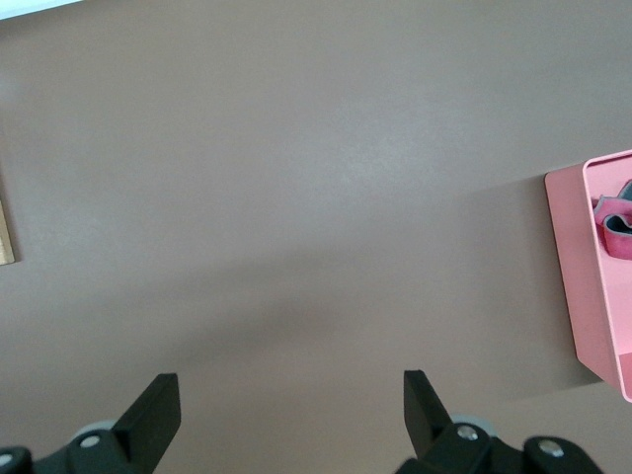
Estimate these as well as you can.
(1) The spot at (x=43, y=392) — depth (metres)?
Solution: 0.61 metres.
(2) Measure the spot at (x=179, y=18) to the cloth at (x=618, y=222), straight line. In metres, please.
Solution: 0.70 metres.
(3) What distance is the cloth at (x=618, y=222) from the camera at (metres)?
Solution: 0.54 metres.
